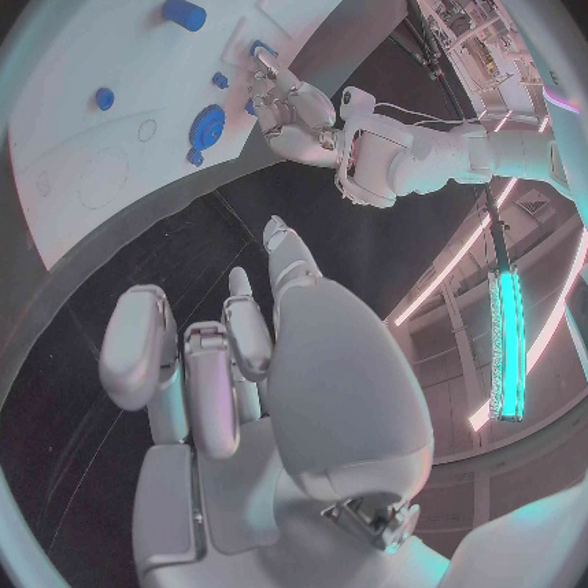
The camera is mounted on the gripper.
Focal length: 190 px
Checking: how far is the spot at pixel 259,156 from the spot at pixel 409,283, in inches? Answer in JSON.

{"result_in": 47.9}

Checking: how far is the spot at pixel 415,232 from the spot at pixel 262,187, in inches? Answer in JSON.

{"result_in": 40.7}

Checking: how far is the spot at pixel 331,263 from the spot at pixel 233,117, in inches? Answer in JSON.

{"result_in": 40.6}

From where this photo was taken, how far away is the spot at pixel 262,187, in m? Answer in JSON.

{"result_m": 1.037}

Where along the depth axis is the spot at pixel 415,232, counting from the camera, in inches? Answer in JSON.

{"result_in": 42.6}

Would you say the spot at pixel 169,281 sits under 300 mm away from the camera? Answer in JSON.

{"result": false}

